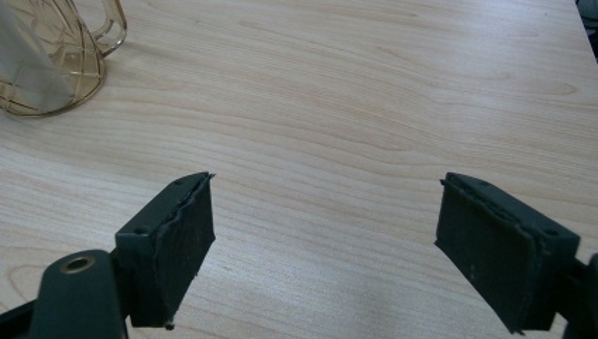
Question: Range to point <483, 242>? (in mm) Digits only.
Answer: 75

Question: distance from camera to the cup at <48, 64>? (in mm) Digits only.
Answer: 177

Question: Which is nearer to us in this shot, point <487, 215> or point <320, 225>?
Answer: point <487, 215>

